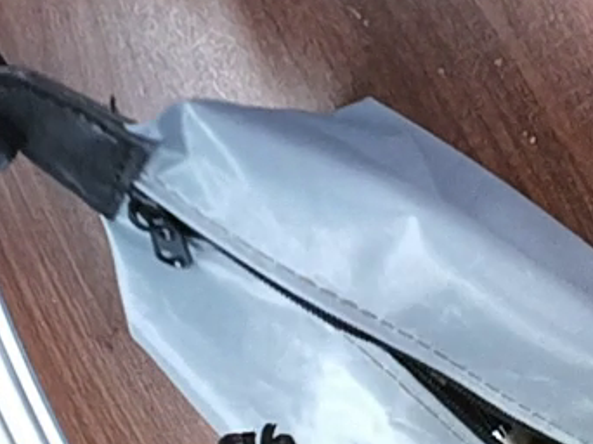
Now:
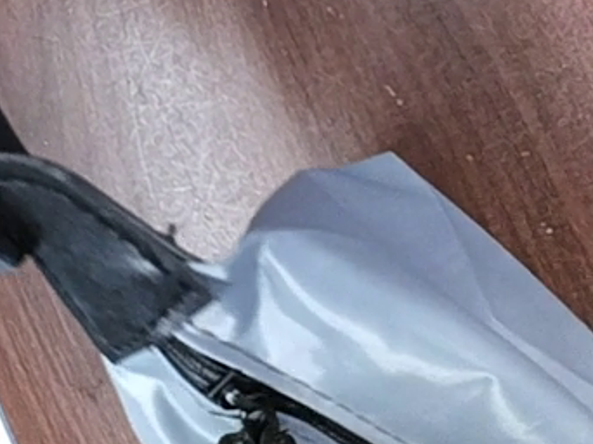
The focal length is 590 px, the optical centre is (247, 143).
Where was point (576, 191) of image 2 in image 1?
[557, 96]
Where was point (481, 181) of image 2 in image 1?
[455, 93]
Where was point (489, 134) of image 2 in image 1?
[459, 45]
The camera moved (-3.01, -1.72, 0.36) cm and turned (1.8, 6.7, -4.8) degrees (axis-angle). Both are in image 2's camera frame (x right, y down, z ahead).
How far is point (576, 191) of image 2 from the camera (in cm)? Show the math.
Same point in image 1: (557, 96)
Lens distortion: too large to triangulate
Estimated depth ≈ 16.7 cm
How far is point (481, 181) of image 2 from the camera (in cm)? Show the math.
Same point in image 1: (455, 93)
Lens distortion: too large to triangulate
Estimated depth ≈ 17.7 cm
